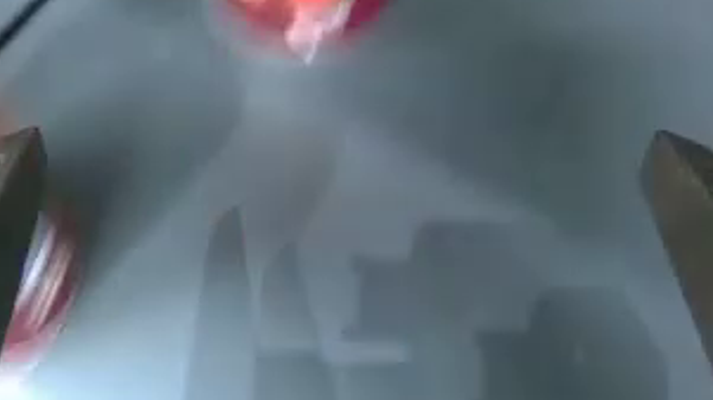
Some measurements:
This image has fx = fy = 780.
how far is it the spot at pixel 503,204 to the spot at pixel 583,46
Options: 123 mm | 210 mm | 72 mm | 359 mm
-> 72 mm
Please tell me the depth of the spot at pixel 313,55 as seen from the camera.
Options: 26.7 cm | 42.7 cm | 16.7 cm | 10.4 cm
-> 26.7 cm
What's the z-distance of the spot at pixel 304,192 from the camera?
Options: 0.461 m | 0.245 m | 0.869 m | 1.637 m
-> 0.245 m
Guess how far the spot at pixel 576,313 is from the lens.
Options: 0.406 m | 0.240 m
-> 0.240 m
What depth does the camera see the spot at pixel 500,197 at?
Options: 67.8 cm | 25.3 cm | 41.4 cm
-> 25.3 cm
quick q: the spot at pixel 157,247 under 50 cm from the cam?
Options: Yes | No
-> Yes
